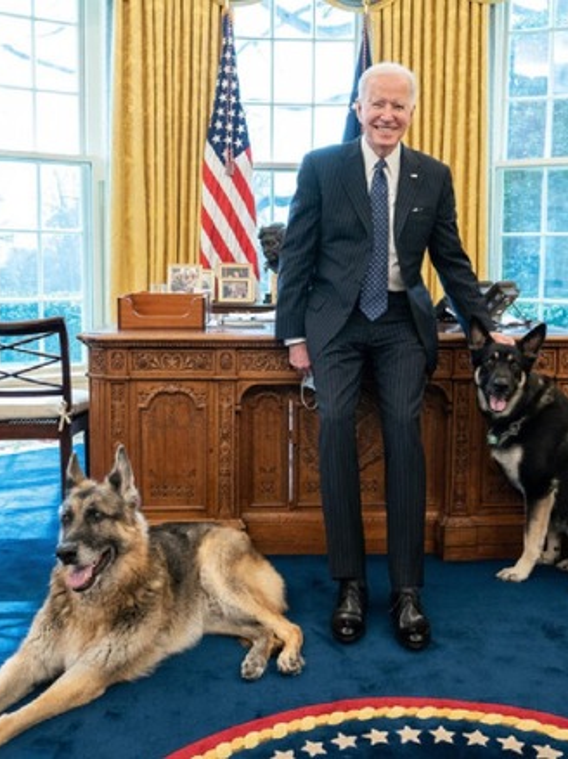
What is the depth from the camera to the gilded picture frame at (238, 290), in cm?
421.5
